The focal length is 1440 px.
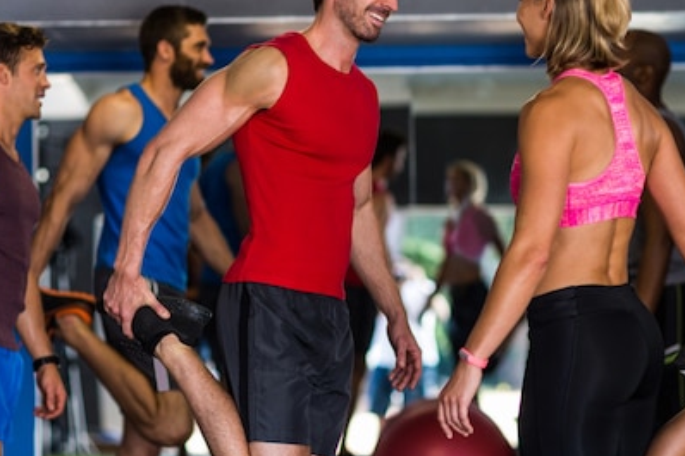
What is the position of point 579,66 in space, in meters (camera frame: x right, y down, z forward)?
(0.52, -0.36, 3.16)

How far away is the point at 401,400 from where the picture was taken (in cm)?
848

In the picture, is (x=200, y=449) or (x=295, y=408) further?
(x=200, y=449)

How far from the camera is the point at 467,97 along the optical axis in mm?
8478

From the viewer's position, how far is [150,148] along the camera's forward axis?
3.37 meters

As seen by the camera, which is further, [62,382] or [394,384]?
[62,382]

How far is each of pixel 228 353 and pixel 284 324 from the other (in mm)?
157

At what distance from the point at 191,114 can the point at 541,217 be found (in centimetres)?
87

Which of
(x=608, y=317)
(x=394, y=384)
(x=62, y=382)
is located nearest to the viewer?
(x=608, y=317)

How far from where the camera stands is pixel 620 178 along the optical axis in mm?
3111

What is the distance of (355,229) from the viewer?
3.86 m

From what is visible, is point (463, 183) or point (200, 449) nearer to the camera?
point (200, 449)

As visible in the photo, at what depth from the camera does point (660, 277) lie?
15.6ft

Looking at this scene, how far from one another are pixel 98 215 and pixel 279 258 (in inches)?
137

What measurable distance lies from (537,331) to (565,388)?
151mm

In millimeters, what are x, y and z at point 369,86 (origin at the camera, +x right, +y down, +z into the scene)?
(67, -355, 3612)

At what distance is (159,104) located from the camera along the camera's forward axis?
197 inches

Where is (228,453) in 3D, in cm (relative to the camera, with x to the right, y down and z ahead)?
(-27, 53, 336)

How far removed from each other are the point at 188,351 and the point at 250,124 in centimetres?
55

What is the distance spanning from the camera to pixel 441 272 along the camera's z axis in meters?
8.55

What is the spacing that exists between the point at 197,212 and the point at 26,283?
1037 millimetres

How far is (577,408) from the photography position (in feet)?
9.97

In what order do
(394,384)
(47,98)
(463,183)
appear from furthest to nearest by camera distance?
1. (463,183)
2. (47,98)
3. (394,384)
